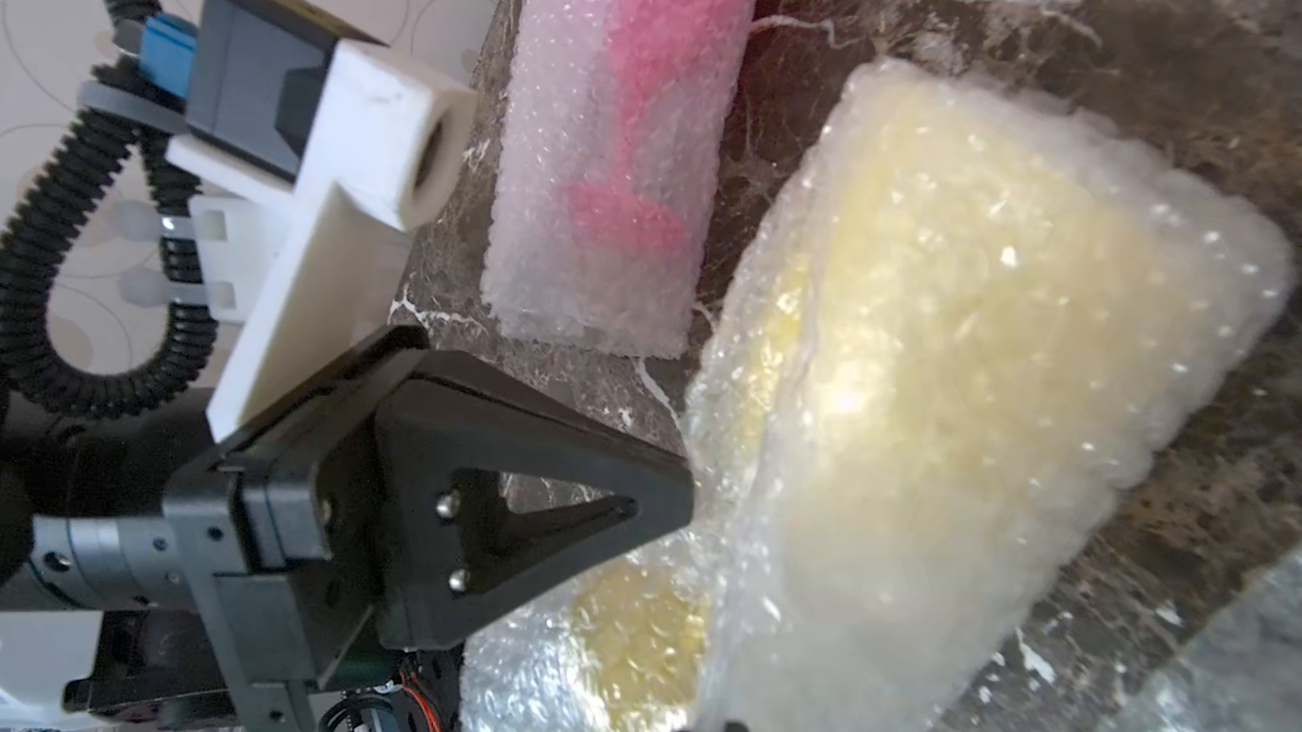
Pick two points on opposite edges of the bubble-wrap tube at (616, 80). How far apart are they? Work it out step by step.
Physical span ≈ 8.9 cm
Edges: (512, 60), (729, 103)
Span in the image = √((729 - 512)² + (103 - 60)²) = 221 px
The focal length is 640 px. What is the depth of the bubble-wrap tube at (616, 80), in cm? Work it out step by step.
Distance = focal length × physical span / span in the image = 640 × 8.9 / 221 = 25.8 cm
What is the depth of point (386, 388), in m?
0.158
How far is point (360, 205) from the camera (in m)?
0.138
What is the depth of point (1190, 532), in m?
0.154
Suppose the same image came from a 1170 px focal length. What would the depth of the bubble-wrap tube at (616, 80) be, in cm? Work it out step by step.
Distance = focal length × physical span / span in the image = 1170 × 8.9 / 221 = 47.1 cm
